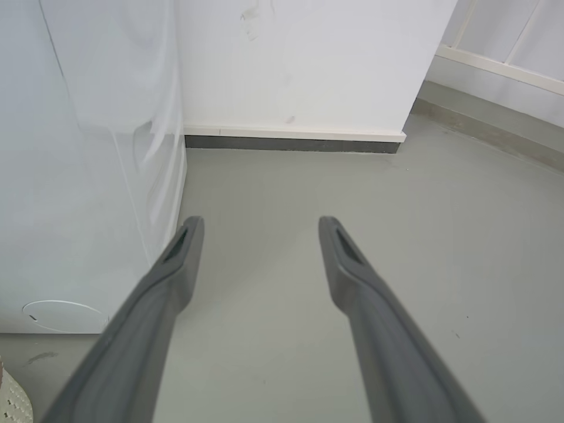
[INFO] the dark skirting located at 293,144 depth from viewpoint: 91 centimeters.
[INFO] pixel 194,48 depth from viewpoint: 70 centimeters.
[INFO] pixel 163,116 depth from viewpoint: 50 centimeters.
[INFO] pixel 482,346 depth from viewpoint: 53 centimeters.
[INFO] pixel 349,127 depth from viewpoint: 91 centimeters.
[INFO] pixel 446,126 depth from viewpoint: 122 centimeters.
